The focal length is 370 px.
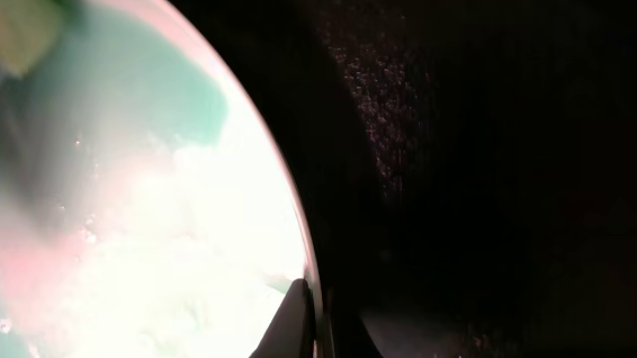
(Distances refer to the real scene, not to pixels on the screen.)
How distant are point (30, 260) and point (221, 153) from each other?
91 millimetres

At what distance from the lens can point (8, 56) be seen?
0.367ft

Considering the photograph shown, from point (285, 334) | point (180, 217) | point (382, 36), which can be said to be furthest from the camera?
point (180, 217)

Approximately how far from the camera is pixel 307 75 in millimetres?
91

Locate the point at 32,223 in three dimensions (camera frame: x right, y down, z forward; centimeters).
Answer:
(-10.1, 1.6, 12.6)

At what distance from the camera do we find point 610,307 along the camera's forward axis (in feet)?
0.28

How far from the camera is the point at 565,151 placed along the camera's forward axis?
0.08 metres

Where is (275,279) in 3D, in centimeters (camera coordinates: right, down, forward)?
(-1.2, 2.8, 10.1)

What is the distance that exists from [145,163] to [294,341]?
72 millimetres

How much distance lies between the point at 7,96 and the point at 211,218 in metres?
0.08

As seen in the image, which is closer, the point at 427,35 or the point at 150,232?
the point at 427,35

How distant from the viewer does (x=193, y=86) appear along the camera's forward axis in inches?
3.83

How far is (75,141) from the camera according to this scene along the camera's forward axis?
113 millimetres

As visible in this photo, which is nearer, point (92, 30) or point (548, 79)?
point (548, 79)

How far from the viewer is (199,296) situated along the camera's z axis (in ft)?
0.37

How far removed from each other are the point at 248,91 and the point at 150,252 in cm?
6.1

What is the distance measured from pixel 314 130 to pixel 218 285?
2.17 inches

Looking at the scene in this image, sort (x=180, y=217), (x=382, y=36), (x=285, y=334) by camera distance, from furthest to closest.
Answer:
(x=180, y=217), (x=382, y=36), (x=285, y=334)

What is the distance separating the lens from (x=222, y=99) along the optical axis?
9.6 cm

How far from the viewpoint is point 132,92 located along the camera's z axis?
0.10 metres

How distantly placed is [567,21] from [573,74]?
1.1 cm

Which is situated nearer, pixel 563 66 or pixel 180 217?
pixel 563 66

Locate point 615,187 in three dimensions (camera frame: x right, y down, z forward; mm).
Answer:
(65, 2, 80)
